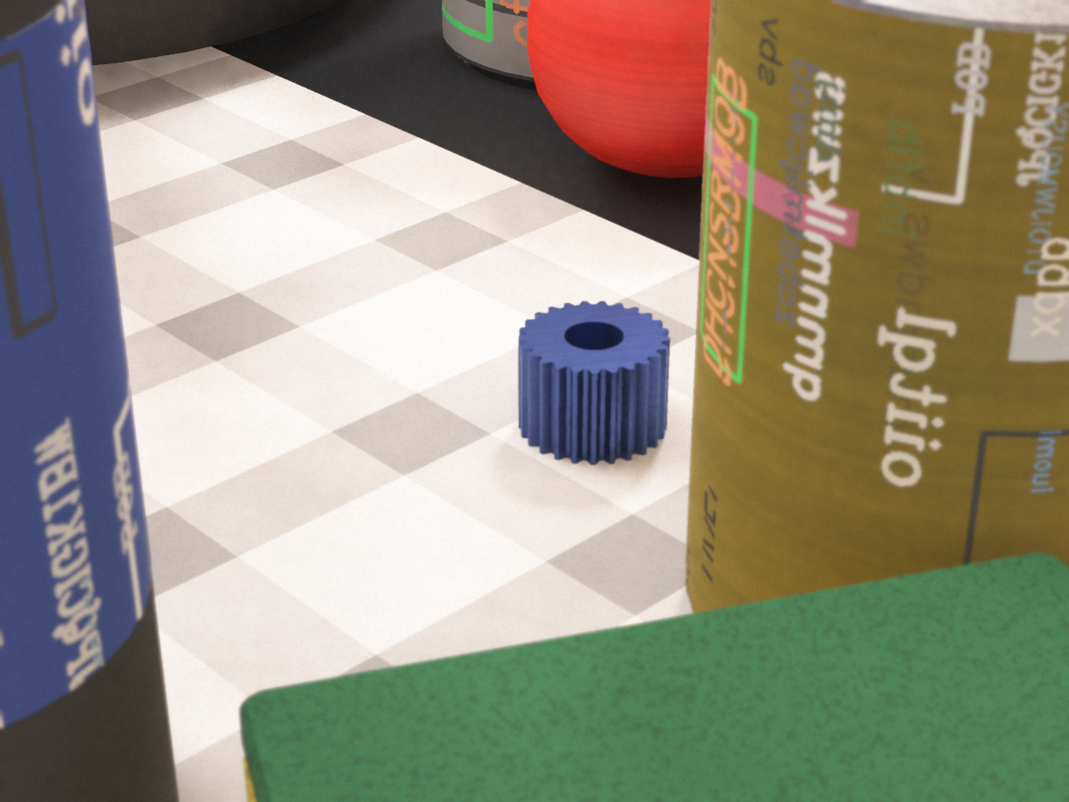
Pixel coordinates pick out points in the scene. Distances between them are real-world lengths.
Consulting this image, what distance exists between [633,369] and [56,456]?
13.8 cm

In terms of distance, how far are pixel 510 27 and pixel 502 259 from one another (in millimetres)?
94

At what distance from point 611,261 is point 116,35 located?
0.526 ft

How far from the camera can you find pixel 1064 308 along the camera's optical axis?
23.5 centimetres

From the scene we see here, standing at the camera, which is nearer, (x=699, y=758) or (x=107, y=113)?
(x=699, y=758)

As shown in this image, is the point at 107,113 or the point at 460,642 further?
the point at 107,113

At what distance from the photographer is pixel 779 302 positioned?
0.250m

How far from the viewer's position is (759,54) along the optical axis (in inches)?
9.42

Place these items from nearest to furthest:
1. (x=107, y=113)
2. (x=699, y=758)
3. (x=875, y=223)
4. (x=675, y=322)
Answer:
(x=699, y=758), (x=875, y=223), (x=675, y=322), (x=107, y=113)

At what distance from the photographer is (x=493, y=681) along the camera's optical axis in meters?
0.223

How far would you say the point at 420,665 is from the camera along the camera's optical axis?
225 mm

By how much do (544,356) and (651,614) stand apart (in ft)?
0.175

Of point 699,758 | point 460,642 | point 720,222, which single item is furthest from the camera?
point 460,642

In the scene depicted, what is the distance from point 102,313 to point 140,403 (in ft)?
0.473

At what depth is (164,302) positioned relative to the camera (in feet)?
1.278

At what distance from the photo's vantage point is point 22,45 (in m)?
0.190

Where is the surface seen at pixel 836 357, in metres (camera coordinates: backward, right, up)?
(-0.246, 0.037, 0.005)

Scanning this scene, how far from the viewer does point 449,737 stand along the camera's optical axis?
0.704ft

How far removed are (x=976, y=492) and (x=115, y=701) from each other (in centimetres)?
10.8

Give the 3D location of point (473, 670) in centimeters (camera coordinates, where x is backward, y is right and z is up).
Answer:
(-22.5, -0.7, -3.0)

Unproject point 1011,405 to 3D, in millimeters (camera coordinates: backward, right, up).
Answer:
(-241, 58, -1)

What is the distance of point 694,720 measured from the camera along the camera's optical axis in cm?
21.7

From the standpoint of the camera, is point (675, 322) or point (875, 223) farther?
point (675, 322)
